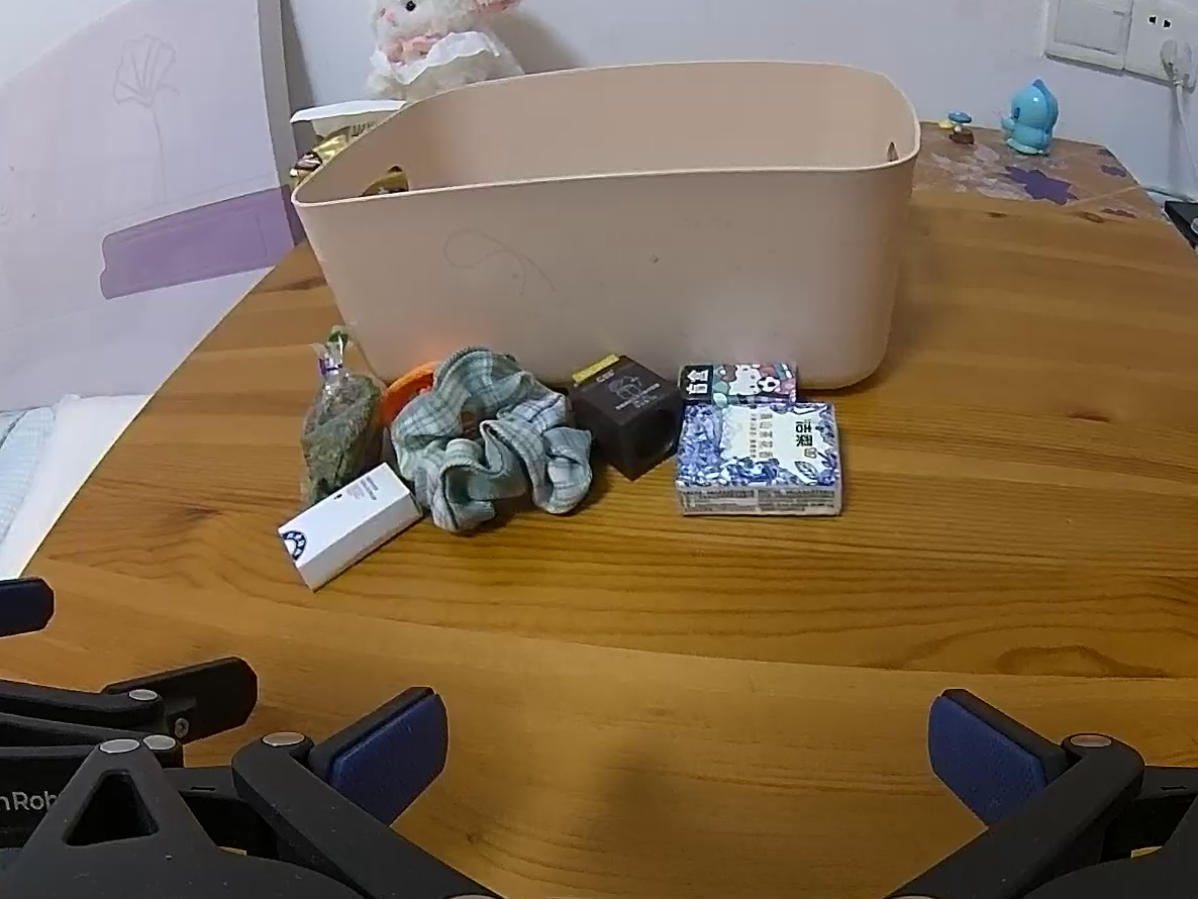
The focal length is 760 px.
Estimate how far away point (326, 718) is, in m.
0.24
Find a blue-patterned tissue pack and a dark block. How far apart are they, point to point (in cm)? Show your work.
Blue-patterned tissue pack: pixel (744, 457), depth ≈ 29.2 cm
Dark block: pixel (627, 407), depth ≈ 30.4 cm
Difference across the image ≈ 5.1 cm
Depth difference = 30.4 - 29.2 = 1.2 cm
Straight-line distance = √(difference across the image² + depth difference²) = √(5.1² + 1.2²) = 5.2 cm
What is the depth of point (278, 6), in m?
0.58
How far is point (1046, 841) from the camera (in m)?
0.07
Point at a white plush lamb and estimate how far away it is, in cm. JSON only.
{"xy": [436, 1], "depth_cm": 52.0}
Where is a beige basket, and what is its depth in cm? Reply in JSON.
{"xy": [666, 215], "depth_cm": 27.3}
